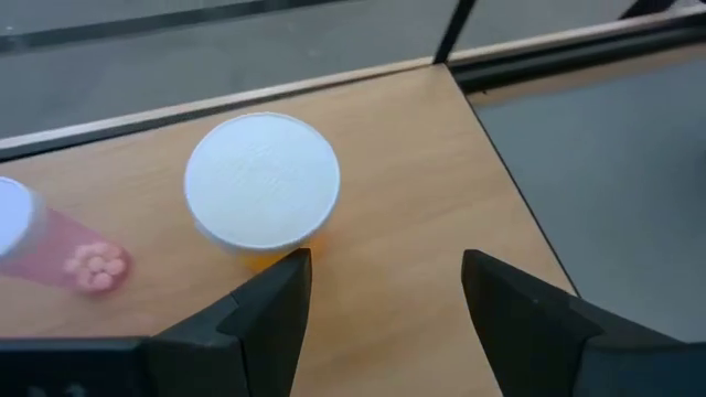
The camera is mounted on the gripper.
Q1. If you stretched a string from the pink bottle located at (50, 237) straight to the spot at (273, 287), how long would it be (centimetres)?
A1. 8.6 centimetres.

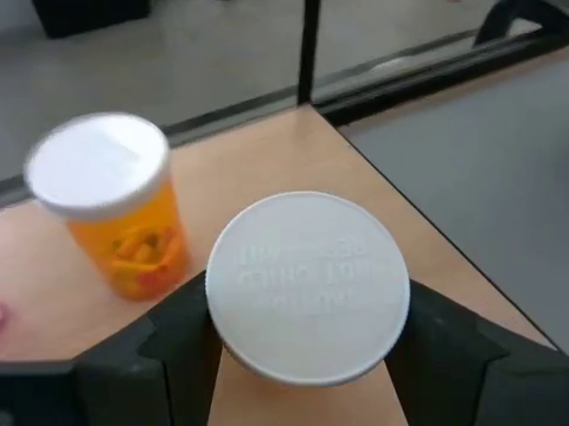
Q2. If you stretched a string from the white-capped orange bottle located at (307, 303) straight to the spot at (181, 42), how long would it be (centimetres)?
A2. 223.0 centimetres.

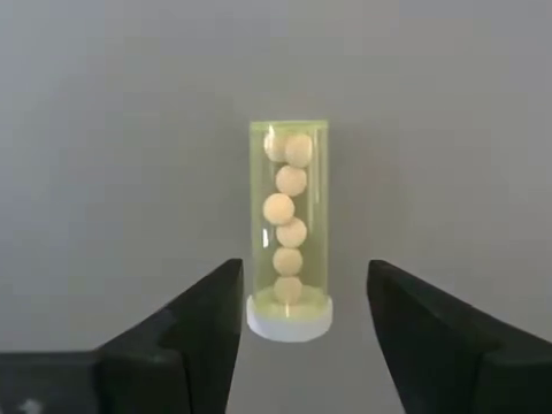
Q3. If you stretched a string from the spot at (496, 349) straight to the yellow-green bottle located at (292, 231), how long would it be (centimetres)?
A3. 6.5 centimetres.

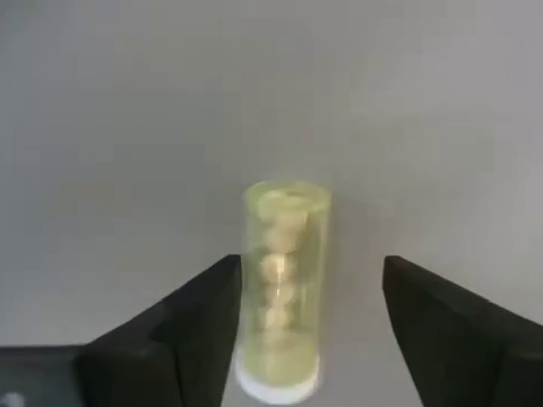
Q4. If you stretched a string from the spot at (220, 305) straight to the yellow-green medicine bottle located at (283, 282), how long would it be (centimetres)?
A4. 4.0 centimetres.

